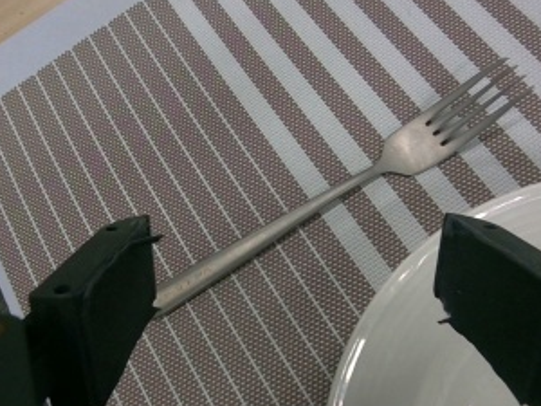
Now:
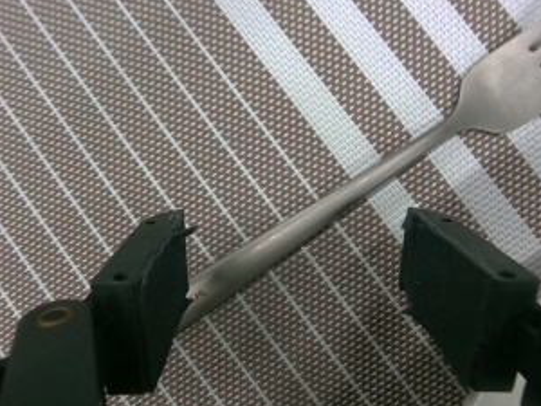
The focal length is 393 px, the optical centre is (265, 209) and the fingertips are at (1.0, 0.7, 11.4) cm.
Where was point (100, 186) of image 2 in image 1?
[126, 206]
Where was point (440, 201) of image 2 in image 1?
[371, 218]
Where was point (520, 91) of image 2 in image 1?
[421, 149]
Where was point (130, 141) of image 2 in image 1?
[151, 178]
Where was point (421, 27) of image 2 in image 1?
[359, 110]
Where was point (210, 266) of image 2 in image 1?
[193, 262]
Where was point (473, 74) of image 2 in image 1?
[391, 139]
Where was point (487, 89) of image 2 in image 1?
[400, 148]
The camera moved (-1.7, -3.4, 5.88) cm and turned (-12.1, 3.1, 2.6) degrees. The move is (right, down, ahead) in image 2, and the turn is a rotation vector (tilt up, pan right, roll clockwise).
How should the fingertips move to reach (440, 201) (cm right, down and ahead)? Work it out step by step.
Match in image 1: (371, 218)
Lens distortion: small
Without the rotation = (371, 218) rotated by (12.1, -3.1, -2.6) degrees = (349, 130)
Parallax in x = 349 − 440 = -91 px
Pixels from centre = 349 − 265 = 84 px
Depth = (focal length × move right − pixels from centre × move ahead) ÷ parallax = (393 × (-1.7) − 84 × 5.88) ÷ (-91) = (-668.1 − 493.92) ÷ (-91) = -1162.02 ÷ (-91) = 12.8 cm
Right of the camera = (x − centre x) × depth ÷ focal length = (440 − 265) × 12.8 ÷ 393 = 5.7 cm
Down from the camera = (y − centre y) × depth ÷ focal length = (201 − 209) × 12.8 ÷ 393 = -0.3 cm
From the fingertips = (right, down, depth) − fingertips = (5.7, -0.3, 12.8) − (1.0, 0.7, 11.4) = (4.7, -1.0, 1.4) cm
Between the fingers? no
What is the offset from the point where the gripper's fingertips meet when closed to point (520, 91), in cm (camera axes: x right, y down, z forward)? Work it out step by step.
Match in image 1: (421, 149)
Lens distortion: small
Without the rotation = (421, 149) rotated by (12.1, -3.1, -2.6) degrees = (400, 55)
Parallax in x = 400 − 520 = -120 px
Pixels from centre = 400 − 265 = 135 px
Depth = (focal length × move right − pixels from centre × move ahead) ÷ parallax = (393 × (-1.7) − 135 × 5.88) ÷ (-120) = (-668.1 − 793.8) ÷ (-120) = -1461.9 ÷ (-120) = 12.2 cm
Right of the camera = (x − centre x) × depth ÷ focal length = (520 − 265) × 12.2 ÷ 393 = 7.9 cm
Down from the camera = (y − centre y) × depth ÷ focal length = (91 − 209) × 12.2 ÷ 393 = -3.7 cm
From the fingertips = (right, down, depth) − fingertips = (7.9, -3.7, 12.2) − (1.0, 0.7, 11.4) = (6.9, -4.4, 0.8) cm
Between the fingers? no
